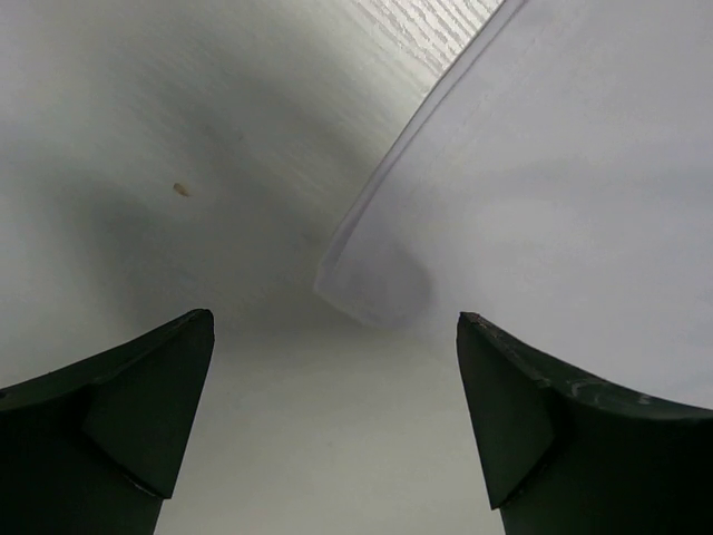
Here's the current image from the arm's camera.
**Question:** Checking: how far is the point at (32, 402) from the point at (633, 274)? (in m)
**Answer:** 0.209 m.

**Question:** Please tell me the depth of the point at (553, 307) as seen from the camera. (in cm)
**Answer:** 19.1 cm.

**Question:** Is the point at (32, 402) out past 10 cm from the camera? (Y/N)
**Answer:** N.

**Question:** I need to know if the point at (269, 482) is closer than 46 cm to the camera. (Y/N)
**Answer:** Y.

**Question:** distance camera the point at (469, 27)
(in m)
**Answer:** 0.136 m.

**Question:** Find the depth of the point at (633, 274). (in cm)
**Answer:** 18.5 cm.

